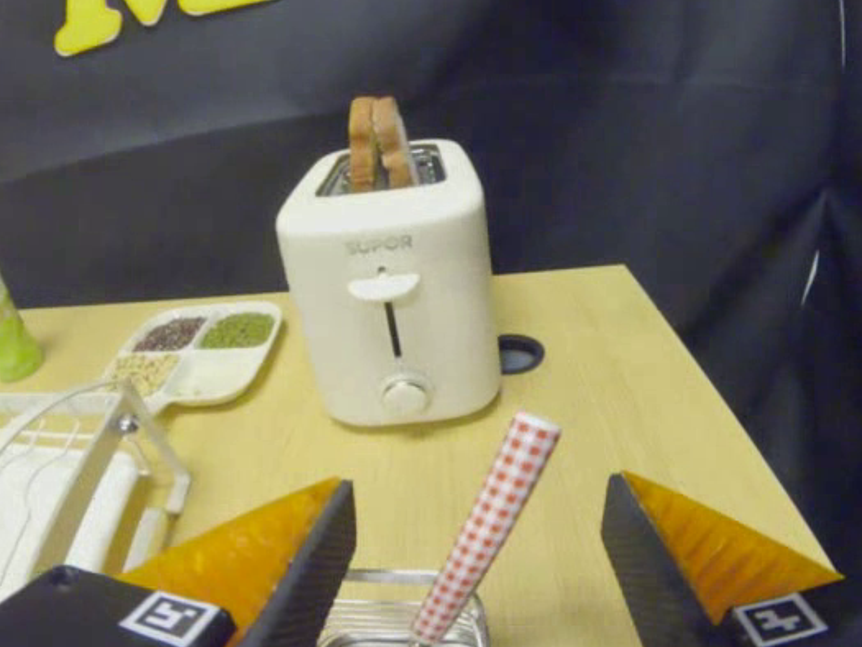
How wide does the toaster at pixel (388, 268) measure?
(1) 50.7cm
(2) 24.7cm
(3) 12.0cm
3

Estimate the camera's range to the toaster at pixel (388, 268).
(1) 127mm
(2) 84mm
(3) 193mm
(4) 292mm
4

